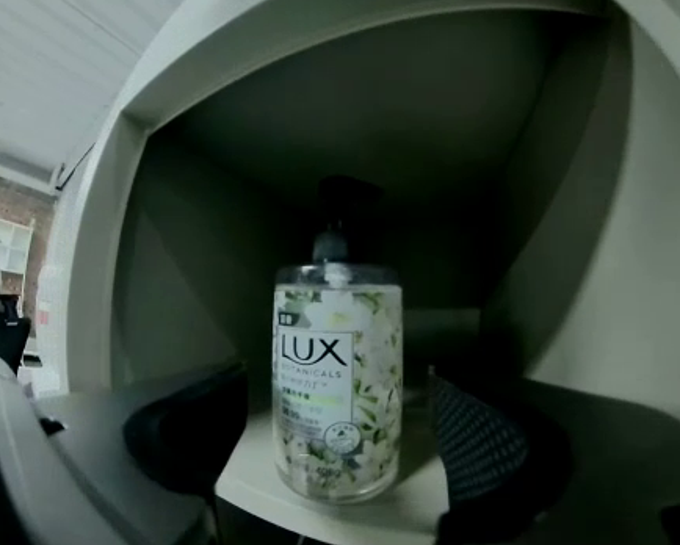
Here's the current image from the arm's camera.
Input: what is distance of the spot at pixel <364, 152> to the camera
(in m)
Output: 0.195 metres
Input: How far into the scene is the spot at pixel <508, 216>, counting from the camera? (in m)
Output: 0.229 metres
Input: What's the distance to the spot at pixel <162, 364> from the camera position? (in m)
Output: 0.136 metres
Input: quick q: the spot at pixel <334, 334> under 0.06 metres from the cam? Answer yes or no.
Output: no
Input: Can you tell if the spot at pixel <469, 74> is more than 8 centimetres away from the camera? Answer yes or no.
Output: yes
